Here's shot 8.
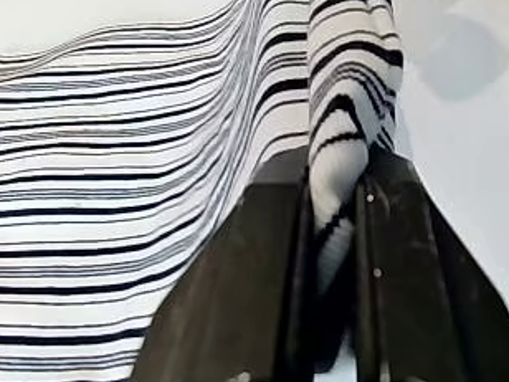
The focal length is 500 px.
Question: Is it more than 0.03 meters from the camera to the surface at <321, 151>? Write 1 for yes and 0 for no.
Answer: 1

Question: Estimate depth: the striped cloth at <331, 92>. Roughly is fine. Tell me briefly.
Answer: 0.08 meters or so.

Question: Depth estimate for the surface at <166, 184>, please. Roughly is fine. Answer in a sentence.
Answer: The depth is 0.24 meters.

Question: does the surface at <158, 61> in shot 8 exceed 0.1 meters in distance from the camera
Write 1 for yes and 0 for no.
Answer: 1

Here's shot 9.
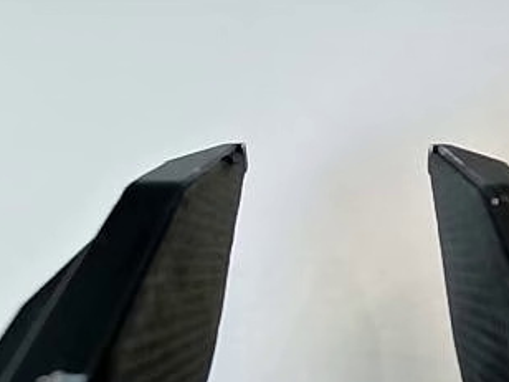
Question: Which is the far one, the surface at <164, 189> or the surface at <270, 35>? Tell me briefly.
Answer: Looks like the surface at <270, 35>.

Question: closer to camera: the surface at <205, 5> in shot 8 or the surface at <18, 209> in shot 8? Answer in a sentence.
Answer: It's the surface at <18, 209> in shot 8.

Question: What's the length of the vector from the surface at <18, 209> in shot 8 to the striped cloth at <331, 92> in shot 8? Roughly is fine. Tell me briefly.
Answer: About 0.22 meters, straight-line.

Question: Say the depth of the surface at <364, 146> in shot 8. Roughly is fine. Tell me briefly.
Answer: About 0.07 meters from the camera.

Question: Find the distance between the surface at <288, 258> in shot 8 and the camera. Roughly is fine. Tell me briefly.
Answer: 0.06 meters, roughly.

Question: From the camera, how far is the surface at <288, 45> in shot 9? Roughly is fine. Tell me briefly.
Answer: Maybe 0.18 meters.

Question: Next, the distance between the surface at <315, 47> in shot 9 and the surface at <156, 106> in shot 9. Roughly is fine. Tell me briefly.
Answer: 0.06 meters or so.

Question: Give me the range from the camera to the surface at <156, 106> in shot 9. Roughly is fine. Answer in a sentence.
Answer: I'd estimate 0.16 meters.

